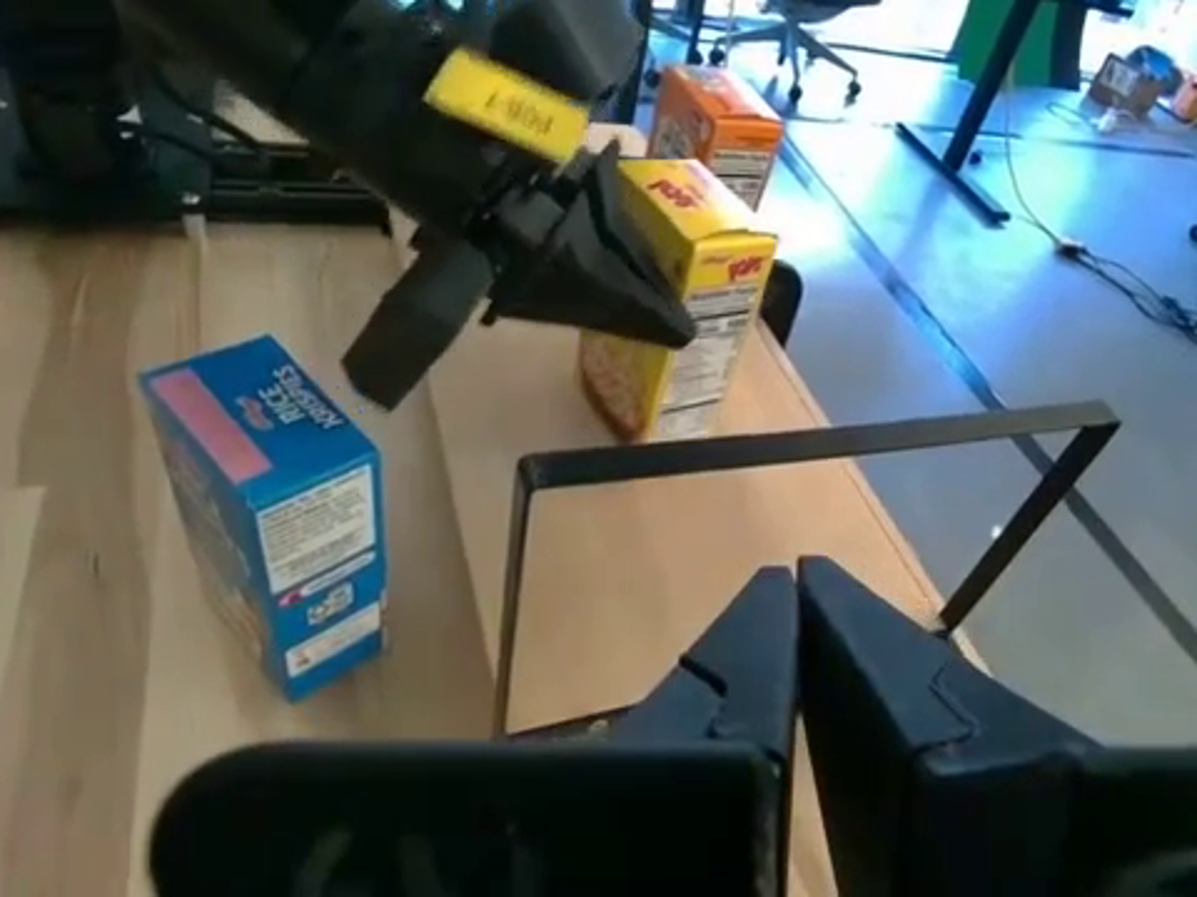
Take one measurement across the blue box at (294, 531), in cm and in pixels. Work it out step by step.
Real span ≈ 13.2 cm
Edges: (235, 346), (340, 673)
Span in the image = √((340 - 235)² + (673 - 346)²) = 343 px
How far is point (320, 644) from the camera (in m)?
0.30
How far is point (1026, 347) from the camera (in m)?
2.36
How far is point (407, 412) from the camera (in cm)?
44.1
